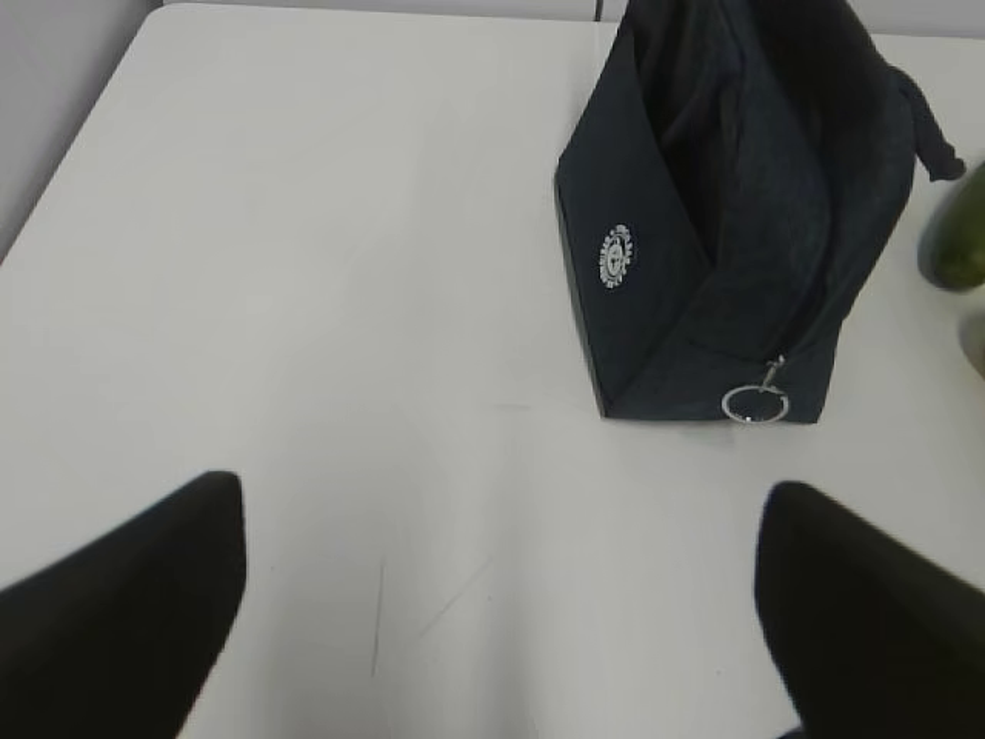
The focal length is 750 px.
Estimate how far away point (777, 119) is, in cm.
30.6
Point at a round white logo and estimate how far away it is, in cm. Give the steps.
Location: (617, 247)
Endpoints: (604, 284), (627, 227)
Size in pixels = √((627 - 604)² + (284 - 227)²) = 61 px
True size ≈ 3.5 cm
Depth = focal length · true size / size in pixels = 750 · 3.5 / 61 = 43.0 cm
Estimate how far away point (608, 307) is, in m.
0.412
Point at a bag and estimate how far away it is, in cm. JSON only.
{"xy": [733, 180], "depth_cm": 30.6}
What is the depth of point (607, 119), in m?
0.448
